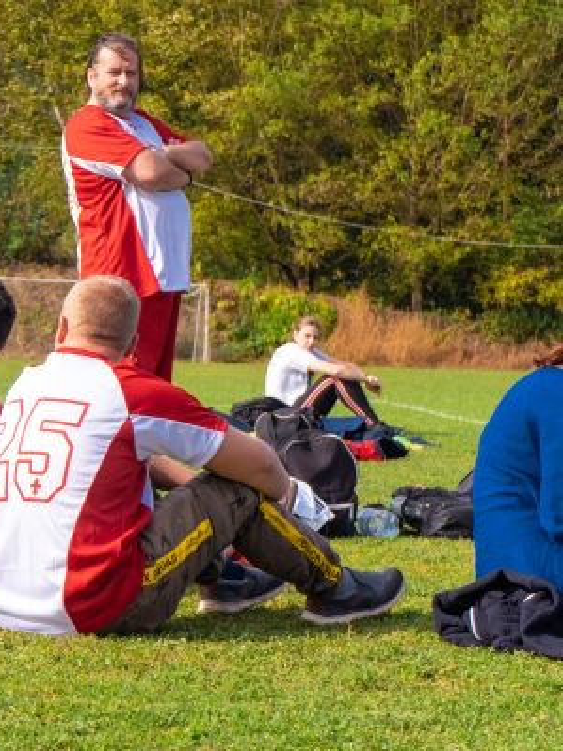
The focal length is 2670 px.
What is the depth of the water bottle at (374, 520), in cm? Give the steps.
Edge pixels: (354, 524), (399, 524)
Real size ≈ 21.0 cm
Apparent size = 399 - 354 = 45 px
Distance = focal length × real size / apparent size = 2670 × 21.0 / 45 = 1246.0 cm
